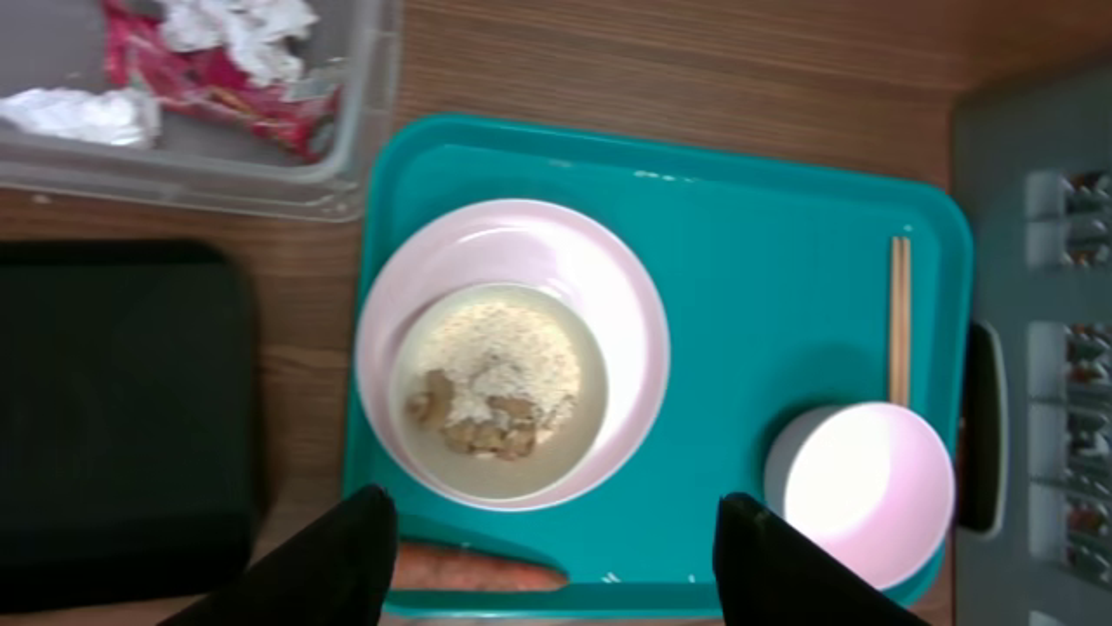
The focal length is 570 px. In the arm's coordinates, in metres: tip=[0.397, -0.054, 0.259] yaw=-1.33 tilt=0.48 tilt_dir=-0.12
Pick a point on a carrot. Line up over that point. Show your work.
Carrot: pixel (442, 567)
Where the gripper would land: (481, 367)
Gap right in the image: about -0.021 m
Gap up in the image: about -0.120 m
Image right, in the arm's axes = (cos(yaw), sin(yaw)) = (cos(-1.33), sin(-1.33)) = (0.238, -0.971)
Image up, in the arm's axes = (-sin(yaw), cos(yaw)) = (0.971, 0.238)
Move = gap right * image right + gap up * image up = -0.021 * (0.238, -0.971) + (-0.120) * (0.971, 0.238) = (-0.122, -0.008) m
Goal = tip + move = (0.397, -0.054) + (-0.122, -0.008) = (0.275, -0.062) m
Distance to move = sqrt((-0.122)^2 + (-0.008)^2) = 0.122 m
Lined up to begin with (within 0.02 m)? 0.122 >= 0.02, so no
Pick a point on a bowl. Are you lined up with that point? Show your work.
Bowl: pixel (859, 470)
Where the gripper would land: (481, 367)
Gap right in the image: about 0.260 m
Gap up in the image: about -0.074 m
Image right, in the arm's axes = (cos(yaw), sin(yaw)) = (cos(-1.33), sin(-1.33)) = (0.238, -0.971)
Image up, in the arm's axes = (-sin(yaw), cos(yaw)) = (0.971, 0.238)
Move = gap right * image right + gap up * image up = 0.260 * (0.238, -0.971) + (-0.074) * (0.971, 0.238) = (-0.010, -0.270) m
Goal = tip + move = (0.397, -0.054) + (-0.010, -0.270) = (0.387, -0.324) m
Distance to move = sqrt((-0.010)^2 + (-0.270)^2) = 0.270 m
Lined up (within 0.02 m)? 0.270 >= 0.02, so no
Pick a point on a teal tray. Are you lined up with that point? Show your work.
Teal tray: pixel (758, 233)
Where the gripper would land: (481, 367)
Gap right in the image: about 0.188 m
Gap up in the image: about 0.088 m
Image right, in the arm's axes = (cos(yaw), sin(yaw)) = (cos(-1.33), sin(-1.33)) = (0.238, -0.971)
Image up, in the arm's axes = (-sin(yaw), cos(yaw)) = (0.971, 0.238)
Move = gap right * image right + gap up * image up = 0.188 * (0.238, -0.971) + 0.088 * (0.971, 0.238) = (0.130, -0.162) m
Goal = tip + move = (0.397, -0.054) + (0.130, -0.162) = (0.527, -0.216) m
Distance to move = sqrt(0.130^2 + (-0.162)^2) = 0.208 m
Lined up (within 0.02 m)? 0.208 >= 0.02, so no
